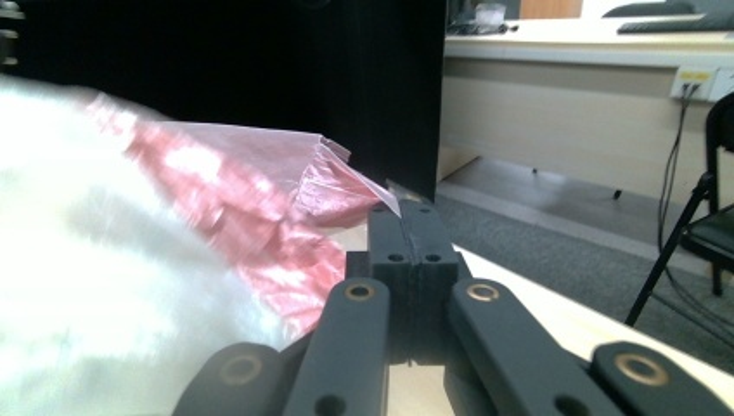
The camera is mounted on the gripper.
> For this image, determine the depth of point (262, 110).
1.44 m, roughly.
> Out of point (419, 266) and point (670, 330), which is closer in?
The closer one is point (419, 266).
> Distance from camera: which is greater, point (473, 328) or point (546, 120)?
I'd go with point (546, 120).
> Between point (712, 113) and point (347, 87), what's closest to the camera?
Looks like point (712, 113).
